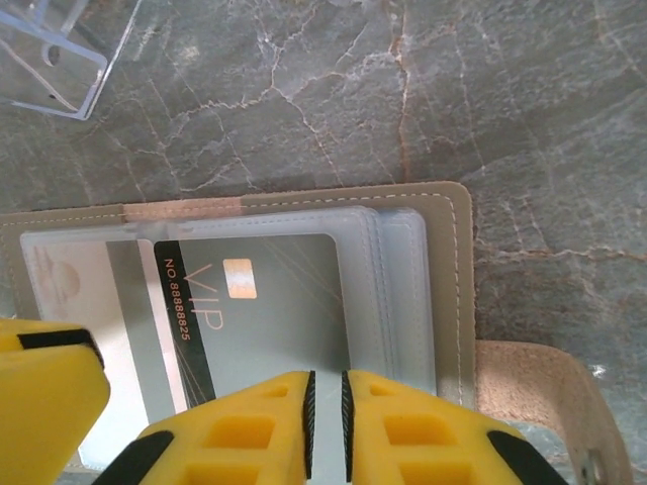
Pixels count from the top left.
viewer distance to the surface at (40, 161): 5.3 inches
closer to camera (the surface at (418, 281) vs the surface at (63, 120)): the surface at (418, 281)
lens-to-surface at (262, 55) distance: 3.9 inches
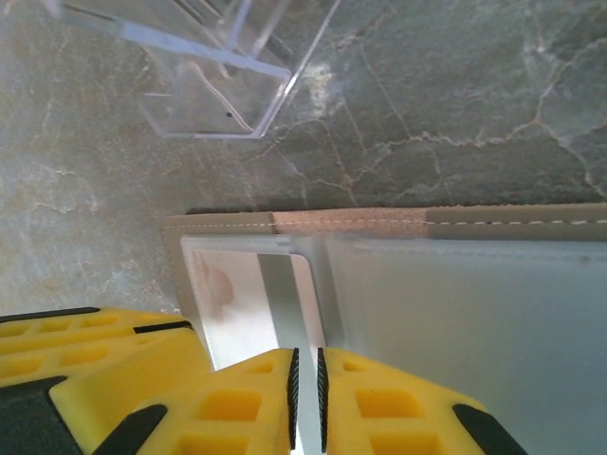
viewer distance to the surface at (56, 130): 7.3 inches
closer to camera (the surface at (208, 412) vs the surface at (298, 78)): the surface at (208, 412)
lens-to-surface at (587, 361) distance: 2.6 inches
